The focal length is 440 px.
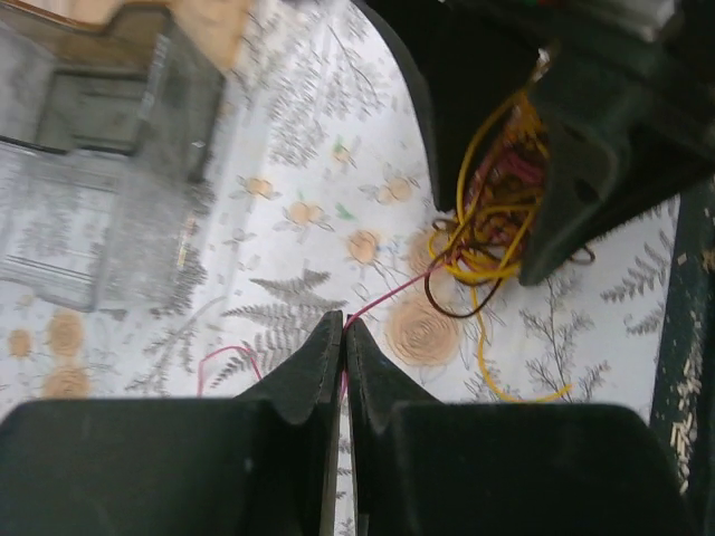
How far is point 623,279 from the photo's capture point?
21.7 centimetres

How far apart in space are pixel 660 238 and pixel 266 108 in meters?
0.233

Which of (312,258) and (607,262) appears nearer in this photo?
(607,262)

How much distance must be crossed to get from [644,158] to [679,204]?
0.113 metres

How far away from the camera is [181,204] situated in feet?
0.887

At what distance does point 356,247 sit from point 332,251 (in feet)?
0.049

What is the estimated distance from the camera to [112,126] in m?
0.304

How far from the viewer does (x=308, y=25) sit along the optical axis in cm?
27.7

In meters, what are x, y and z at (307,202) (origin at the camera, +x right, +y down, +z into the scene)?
(-0.024, -0.041, 0.262)

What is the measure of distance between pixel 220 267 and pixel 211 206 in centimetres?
4.0

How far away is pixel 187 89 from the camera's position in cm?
24.4

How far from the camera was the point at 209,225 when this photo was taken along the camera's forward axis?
27.7 centimetres

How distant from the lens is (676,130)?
3.80 inches

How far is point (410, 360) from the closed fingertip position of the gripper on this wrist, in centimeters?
9.9

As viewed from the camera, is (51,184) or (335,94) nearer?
(335,94)

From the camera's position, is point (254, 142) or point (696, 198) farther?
point (254, 142)

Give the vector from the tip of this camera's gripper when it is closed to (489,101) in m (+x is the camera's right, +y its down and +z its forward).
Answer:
(0.060, -0.089, 0.031)

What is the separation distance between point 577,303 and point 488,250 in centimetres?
5.1

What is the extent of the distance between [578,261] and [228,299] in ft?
0.647

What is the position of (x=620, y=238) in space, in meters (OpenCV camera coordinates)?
(0.137, -0.017, 0.219)

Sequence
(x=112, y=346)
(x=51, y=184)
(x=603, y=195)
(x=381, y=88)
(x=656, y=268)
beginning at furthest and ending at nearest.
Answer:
(x=51, y=184), (x=112, y=346), (x=381, y=88), (x=656, y=268), (x=603, y=195)

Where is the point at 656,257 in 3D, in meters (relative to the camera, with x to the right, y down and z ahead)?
(0.152, -0.007, 0.214)

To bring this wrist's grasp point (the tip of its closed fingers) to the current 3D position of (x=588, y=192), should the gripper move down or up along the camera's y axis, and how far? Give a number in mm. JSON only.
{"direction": "up", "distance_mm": 41}

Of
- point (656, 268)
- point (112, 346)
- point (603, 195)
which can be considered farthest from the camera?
point (112, 346)

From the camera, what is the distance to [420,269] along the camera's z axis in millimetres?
242

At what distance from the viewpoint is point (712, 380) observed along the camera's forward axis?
209 millimetres

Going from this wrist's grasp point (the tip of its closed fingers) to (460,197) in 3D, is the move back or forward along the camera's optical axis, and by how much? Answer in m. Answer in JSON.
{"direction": "forward", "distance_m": 0.063}
